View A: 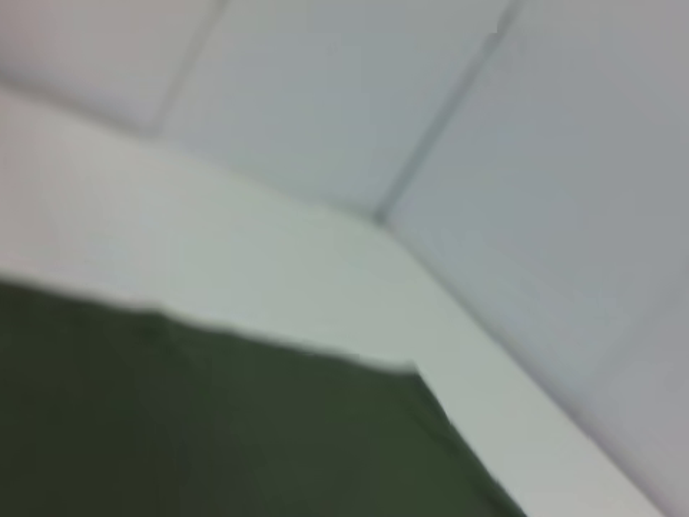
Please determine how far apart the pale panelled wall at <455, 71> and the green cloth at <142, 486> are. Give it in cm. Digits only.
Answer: 76.0
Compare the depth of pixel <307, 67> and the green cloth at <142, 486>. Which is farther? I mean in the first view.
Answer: pixel <307, 67>
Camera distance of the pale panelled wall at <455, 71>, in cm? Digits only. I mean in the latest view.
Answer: 107.5
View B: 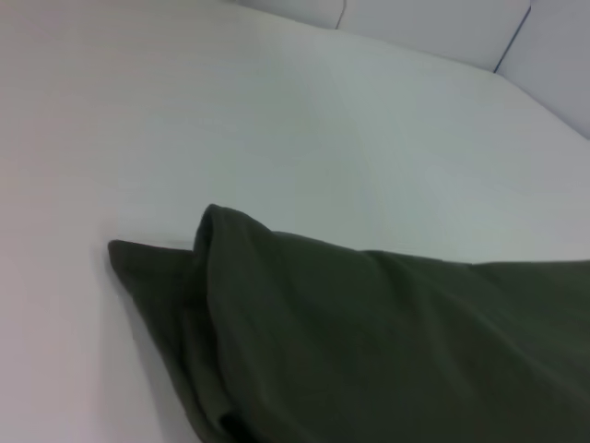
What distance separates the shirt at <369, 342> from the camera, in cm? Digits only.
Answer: 30.1
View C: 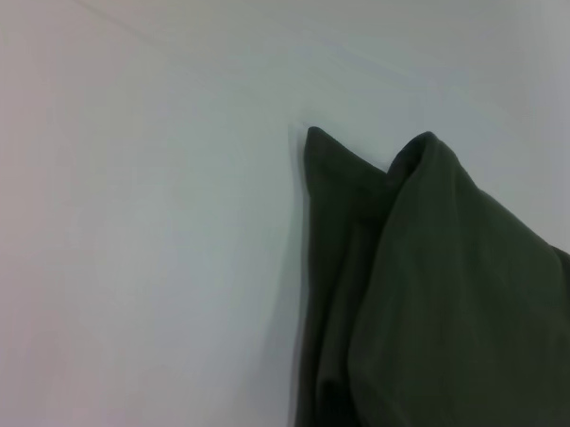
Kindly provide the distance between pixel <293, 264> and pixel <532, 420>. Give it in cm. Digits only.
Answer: 12.8
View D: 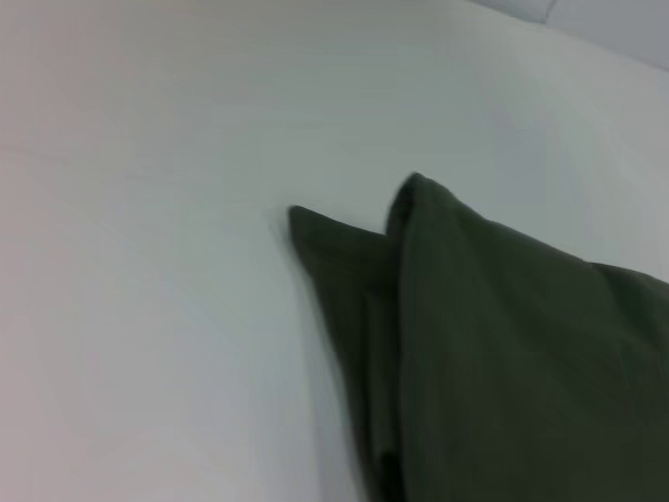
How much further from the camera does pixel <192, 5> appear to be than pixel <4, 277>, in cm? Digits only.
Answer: 27.0
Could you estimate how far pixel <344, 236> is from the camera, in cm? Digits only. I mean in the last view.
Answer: 32.4
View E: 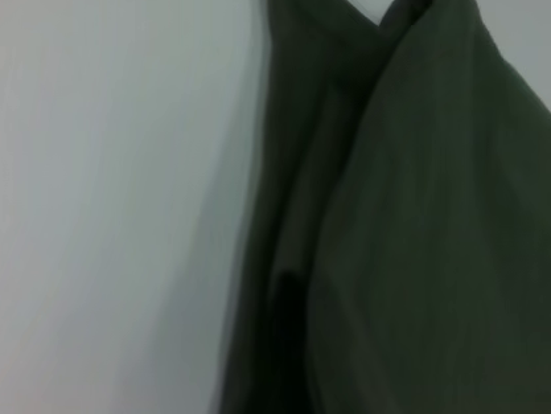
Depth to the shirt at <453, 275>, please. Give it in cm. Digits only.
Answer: 27.8
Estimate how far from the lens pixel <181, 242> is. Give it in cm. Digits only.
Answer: 21.8
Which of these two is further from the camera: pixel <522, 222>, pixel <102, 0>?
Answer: pixel <522, 222>
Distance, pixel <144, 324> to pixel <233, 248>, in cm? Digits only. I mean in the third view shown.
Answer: 5.4
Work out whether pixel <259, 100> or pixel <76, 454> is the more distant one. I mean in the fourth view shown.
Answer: pixel <259, 100>
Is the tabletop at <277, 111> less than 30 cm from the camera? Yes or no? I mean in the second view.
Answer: No
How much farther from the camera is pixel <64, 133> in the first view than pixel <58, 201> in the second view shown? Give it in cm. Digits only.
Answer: 44.5
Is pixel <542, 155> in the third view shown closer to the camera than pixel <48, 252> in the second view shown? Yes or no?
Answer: No
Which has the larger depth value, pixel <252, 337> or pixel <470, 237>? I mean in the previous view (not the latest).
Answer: pixel <470, 237>
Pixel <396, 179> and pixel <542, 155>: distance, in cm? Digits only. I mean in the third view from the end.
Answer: 23.3
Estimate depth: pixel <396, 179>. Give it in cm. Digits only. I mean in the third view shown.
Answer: 28.2
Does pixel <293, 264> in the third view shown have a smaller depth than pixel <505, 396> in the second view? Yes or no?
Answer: Yes
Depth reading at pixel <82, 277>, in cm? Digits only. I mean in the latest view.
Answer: 19.4
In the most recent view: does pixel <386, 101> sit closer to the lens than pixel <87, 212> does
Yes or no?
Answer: No
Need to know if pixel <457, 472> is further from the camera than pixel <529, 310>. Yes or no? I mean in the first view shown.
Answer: No
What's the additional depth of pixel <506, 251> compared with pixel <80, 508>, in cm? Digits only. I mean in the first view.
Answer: 63.6
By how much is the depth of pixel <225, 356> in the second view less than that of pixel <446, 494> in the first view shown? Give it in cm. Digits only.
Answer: 35.2
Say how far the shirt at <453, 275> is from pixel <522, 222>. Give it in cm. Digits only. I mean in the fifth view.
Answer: 4.9
